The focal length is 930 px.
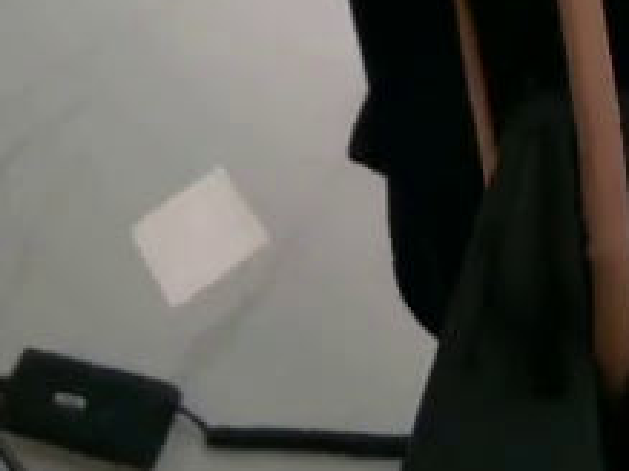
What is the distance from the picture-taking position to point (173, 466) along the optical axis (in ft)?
3.72

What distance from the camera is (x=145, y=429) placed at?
1.15 meters

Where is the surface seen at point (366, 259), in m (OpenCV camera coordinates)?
(0.066, 0.029, 1.153)

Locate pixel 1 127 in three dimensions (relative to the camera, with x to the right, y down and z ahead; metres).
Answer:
(-0.437, -0.158, 1.424)

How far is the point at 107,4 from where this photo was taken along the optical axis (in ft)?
4.76

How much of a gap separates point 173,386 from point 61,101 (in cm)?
48.2

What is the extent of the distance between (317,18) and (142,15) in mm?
276

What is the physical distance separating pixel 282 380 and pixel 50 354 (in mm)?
301

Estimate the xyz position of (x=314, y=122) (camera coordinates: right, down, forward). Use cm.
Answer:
(0.2, -15.1, 125.2)

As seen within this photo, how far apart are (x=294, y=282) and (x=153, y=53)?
1.428ft

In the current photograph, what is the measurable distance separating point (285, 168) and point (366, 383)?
0.31 metres

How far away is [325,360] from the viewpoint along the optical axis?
3.685 feet

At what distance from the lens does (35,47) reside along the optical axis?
1.46m

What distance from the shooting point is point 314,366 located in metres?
1.13

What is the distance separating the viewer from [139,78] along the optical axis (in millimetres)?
1375

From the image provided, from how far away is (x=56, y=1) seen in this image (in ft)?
4.88

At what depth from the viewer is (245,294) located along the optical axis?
1193 millimetres
